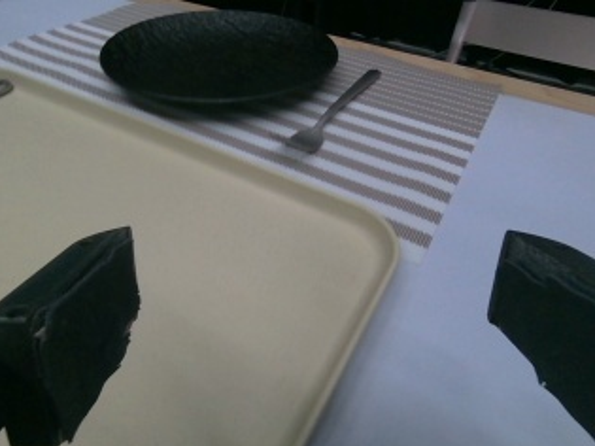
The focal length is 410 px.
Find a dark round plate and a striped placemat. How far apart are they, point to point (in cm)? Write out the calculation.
Dark round plate: pixel (208, 57), depth: about 38.6 cm
Striped placemat: pixel (393, 155), depth: about 29.0 cm
Gap across the image: about 18.2 cm
Depth gap = 38.6 - 29.0 = 9.6 cm
Straight-line distance = sqrt(gap across the image^2 + depth gap^2) = sqrt(18.2^2 + 9.6^2) = 20.6 cm
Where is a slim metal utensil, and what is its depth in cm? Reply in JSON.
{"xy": [306, 140], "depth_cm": 29.5}
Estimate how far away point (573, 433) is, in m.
0.157
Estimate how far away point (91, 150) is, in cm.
27.9
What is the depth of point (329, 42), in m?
0.379
